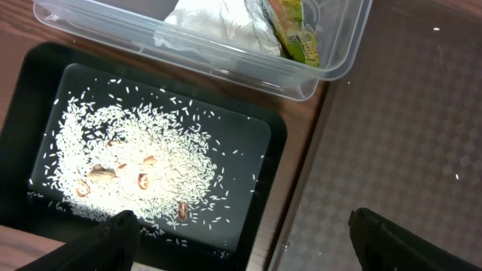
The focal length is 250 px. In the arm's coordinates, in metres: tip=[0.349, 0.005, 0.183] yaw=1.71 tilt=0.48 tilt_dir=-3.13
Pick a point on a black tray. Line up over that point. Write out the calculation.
Black tray: at (61, 70)
Going straight down, the gripper lands at: (231, 168)
Gap right in the image ~ -0.194 m
Gap up in the image ~ 0.110 m
Image right, in the arm's axes = (cos(yaw), sin(yaw)) = (cos(1.71), sin(1.71)) = (-0.139, 0.990)
Image up, in the arm's axes = (-sin(yaw), cos(yaw)) = (-0.990, -0.139)
Move = gap right * image right + gap up * image up = -0.194 * (-0.139, 0.990) + 0.110 * (-0.990, -0.139) = (-0.082, -0.207) m
Goal = tip + move = (0.349, 0.005) + (-0.082, -0.207) = (0.267, -0.202) m
Distance to move = sqrt((-0.082)**2 + (-0.207)**2) = 0.223 m
Lined up to begin with (within 0.02 m)? 0.223 >= 0.02, so no
